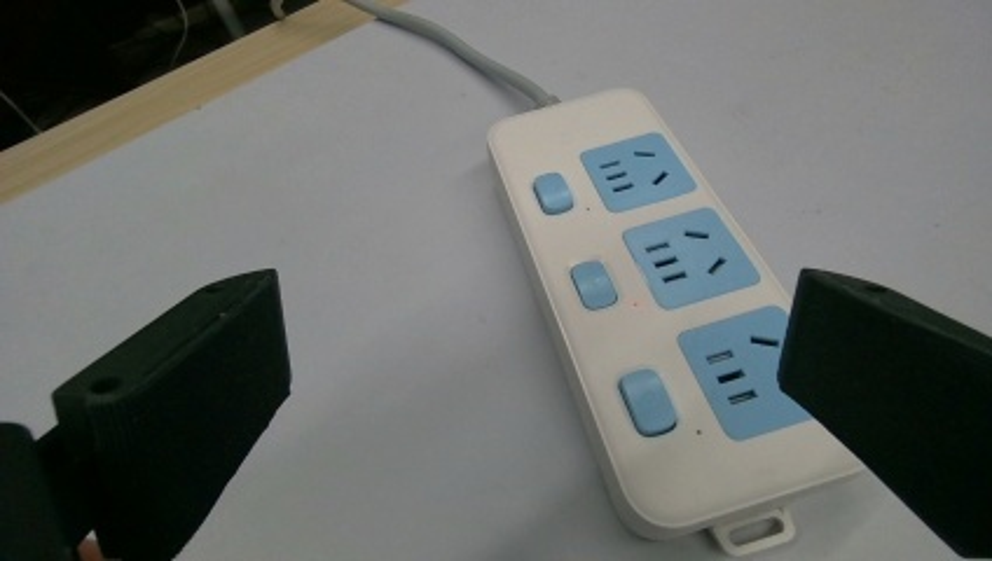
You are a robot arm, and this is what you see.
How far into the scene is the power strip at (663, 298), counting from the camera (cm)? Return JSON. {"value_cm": 16}
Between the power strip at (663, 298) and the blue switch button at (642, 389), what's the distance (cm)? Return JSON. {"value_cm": 3}
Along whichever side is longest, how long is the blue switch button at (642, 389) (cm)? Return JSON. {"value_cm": 2}
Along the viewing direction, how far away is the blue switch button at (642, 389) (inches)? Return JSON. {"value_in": 6}
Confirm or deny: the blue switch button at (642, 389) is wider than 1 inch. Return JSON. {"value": false}
